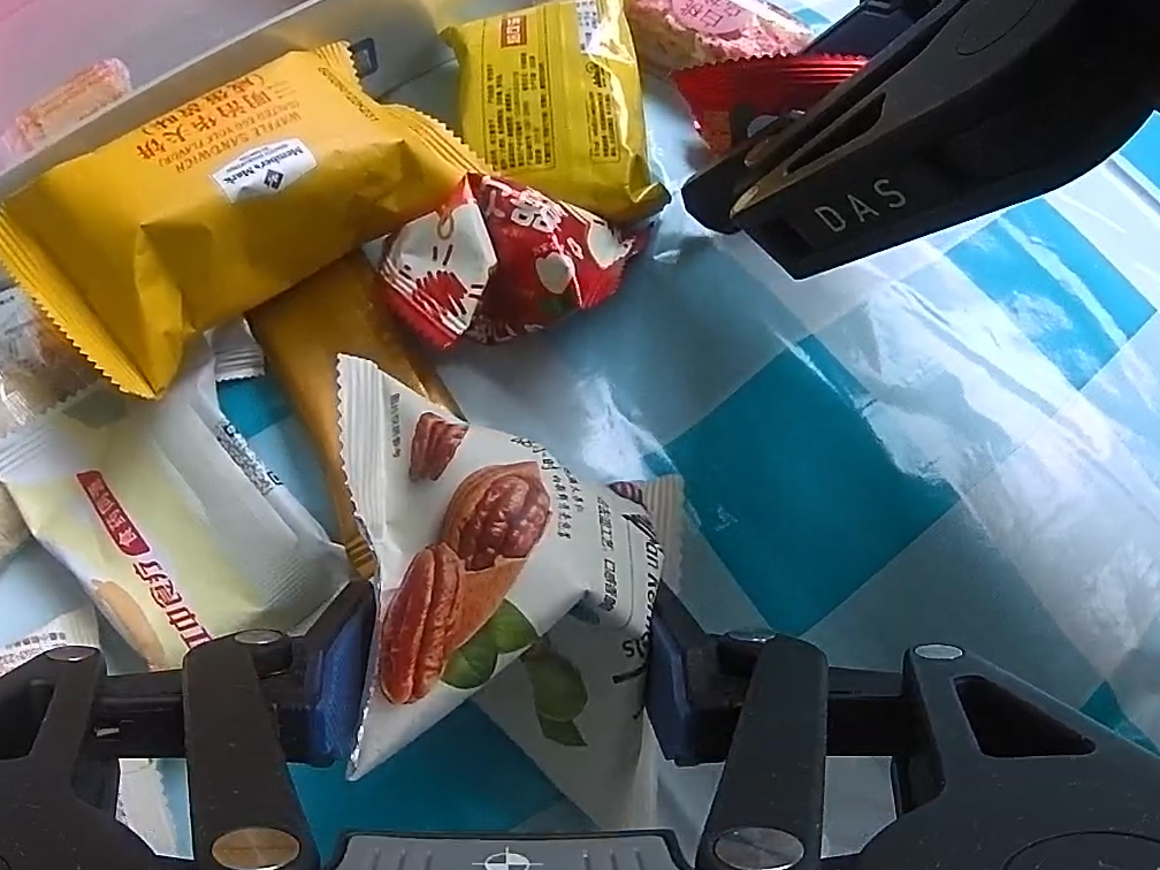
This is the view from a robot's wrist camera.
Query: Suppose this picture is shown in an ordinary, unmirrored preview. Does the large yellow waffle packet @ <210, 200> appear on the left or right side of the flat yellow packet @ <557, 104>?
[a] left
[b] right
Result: [a] left
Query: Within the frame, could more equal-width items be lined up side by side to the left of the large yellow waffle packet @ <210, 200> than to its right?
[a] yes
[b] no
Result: [b] no
